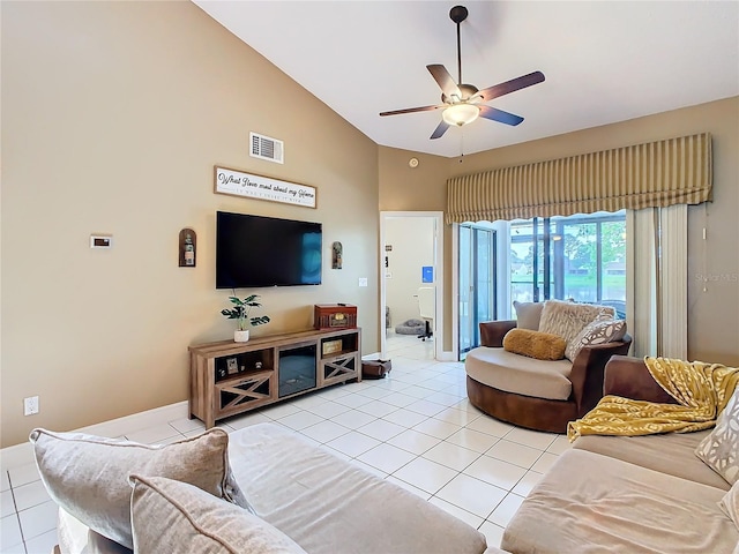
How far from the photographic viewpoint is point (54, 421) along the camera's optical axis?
2.69m

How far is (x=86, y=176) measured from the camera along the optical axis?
279 cm

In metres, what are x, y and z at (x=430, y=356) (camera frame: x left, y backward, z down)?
(-0.93, -5.68, 1.21)

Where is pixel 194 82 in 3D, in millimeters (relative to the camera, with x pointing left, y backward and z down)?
(1586, -3365, -1764)

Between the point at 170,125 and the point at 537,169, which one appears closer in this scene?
the point at 170,125

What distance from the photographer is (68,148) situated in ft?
8.89

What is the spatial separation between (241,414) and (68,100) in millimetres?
2844

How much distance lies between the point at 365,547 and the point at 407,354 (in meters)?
4.74

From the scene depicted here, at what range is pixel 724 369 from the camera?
2098 mm

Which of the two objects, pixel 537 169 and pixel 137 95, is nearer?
pixel 137 95

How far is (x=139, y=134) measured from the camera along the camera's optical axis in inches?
120

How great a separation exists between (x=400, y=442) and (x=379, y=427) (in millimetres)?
317

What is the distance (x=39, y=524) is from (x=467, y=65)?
4.46 m

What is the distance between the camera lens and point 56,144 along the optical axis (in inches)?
105

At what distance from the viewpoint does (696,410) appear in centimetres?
204

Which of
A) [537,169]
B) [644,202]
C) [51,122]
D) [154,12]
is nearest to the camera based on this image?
[51,122]

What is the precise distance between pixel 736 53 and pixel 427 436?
389 centimetres

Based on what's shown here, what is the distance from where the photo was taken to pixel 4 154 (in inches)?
96.3

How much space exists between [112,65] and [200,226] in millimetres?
1381

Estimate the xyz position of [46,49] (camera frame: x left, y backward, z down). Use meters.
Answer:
(2.28, -2.62, -1.61)

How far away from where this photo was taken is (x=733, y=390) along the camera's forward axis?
6.45 ft

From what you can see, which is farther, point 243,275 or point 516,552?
point 243,275

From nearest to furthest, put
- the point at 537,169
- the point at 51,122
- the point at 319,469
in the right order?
the point at 319,469 → the point at 51,122 → the point at 537,169
